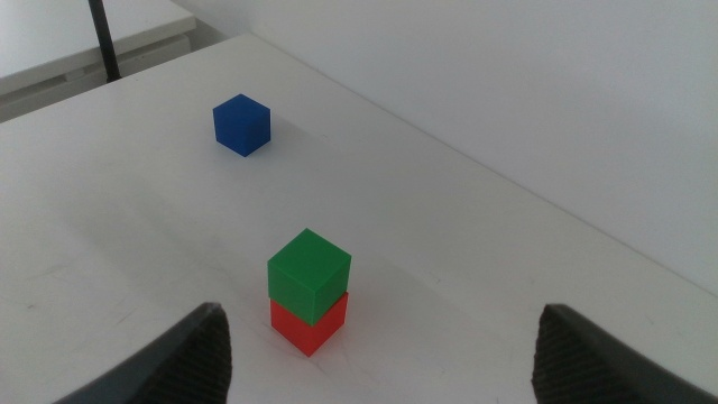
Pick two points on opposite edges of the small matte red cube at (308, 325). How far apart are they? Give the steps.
Real size ≈ 6.5 cm
Endpoints: (277, 329), (344, 322)
Size in pixels = √((344 - 277)² + (329 - 322)²) = 67 px
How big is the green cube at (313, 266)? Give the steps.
Real size ≈ 6.8 cm
Endpoints: (285, 307), (330, 242)
Size in pixels = √((330 - 285)² + (307 - 242)²) = 79 px
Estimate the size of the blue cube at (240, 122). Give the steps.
Real size ≈ 7.8 cm
Endpoints: (214, 108), (268, 139)
Size in pixels = √((268 - 214)² + (139 - 108)²) = 62 px
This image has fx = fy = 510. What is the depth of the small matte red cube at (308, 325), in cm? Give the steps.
Depth = focal length × real size / size in pixels = 510 × 6.5 / 67 = 49.5 cm
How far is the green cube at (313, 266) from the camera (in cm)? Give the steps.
Depth = focal length × real size / size in pixels = 510 × 6.8 / 79 = 43.9 cm
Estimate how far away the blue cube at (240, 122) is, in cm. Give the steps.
Depth = focal length × real size / size in pixels = 510 × 7.8 / 62 = 64.2 cm
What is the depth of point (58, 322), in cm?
47.9
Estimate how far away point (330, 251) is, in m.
0.430
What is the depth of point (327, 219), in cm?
59.3
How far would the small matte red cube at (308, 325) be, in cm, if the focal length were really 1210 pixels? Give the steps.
Depth = focal length × real size / size in pixels = 1210 × 6.5 / 67 = 117.4 cm
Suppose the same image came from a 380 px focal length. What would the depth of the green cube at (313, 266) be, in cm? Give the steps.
Depth = focal length × real size / size in pixels = 380 × 6.8 / 79 = 32.7 cm
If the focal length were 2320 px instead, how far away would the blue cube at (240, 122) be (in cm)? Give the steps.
Depth = focal length × real size / size in pixels = 2320 × 7.8 / 62 = 291.9 cm
